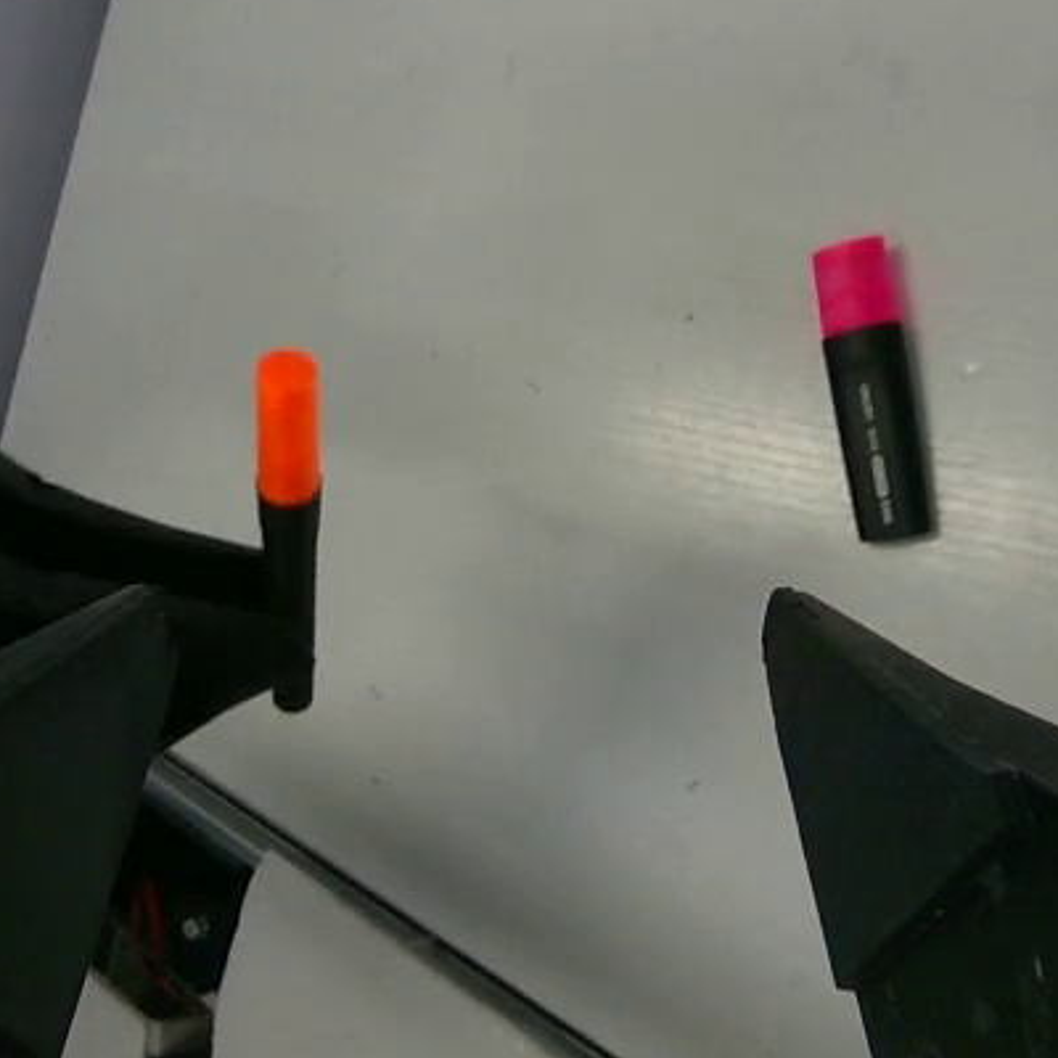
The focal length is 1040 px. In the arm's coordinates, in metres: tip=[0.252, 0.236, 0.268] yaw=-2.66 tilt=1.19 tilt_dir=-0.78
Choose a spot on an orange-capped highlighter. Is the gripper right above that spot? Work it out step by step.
Orange-capped highlighter: pixel (289, 376)
Where the gripper would land: (950, 665)
Error right in the image ≈ -0.101 m
Error up in the image ≈ 0.068 m
Image right, in the arm's axes = (cos(yaw), sin(yaw)) = (cos(-2.66), sin(-2.66)) = (-0.886, -0.463)
Image up, in the arm's axes = (-sin(yaw), cos(yaw)) = (0.463, -0.886)
Move = error right × image right + error up × image up = -0.101 × (-0.886, -0.463) + 0.068 × (0.463, -0.886) = (0.121, -0.013) m
Goal = tip + move = (0.252, 0.236) + (0.121, -0.013) = (0.373, 0.223) m
Distance to move = √(0.121² + (-0.013)²) = 0.122 m
Lined up (within 0.02 m)? 0.122 ≥ 0.02, so no
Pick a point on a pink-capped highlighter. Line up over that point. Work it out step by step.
Pink-capped highlighter: pixel (860, 302)
Where the gripper would land: (950, 665)
Error right in the image ≈ -0.014 m
Error up in the image ≈ 0.122 m
Image right, in the arm's axes = (cos(yaw), sin(yaw)) = (cos(-2.66), sin(-2.66)) = (-0.886, -0.463)
Image up, in the arm's axes = (-sin(yaw), cos(yaw)) = (0.463, -0.886)
Move = error right × image right + error up × image up = -0.014 × (-0.886, -0.463) + 0.122 × (0.463, -0.886) = (0.069, -0.102) m
Goal = tip + move = (0.252, 0.236) + (0.069, -0.102) = (0.321, 0.134) m
Distance to move = √(0.069² + (-0.102)²) = 0.123 m
Lined up already (within 0.02 m)? 0.123 ≥ 0.02, so no
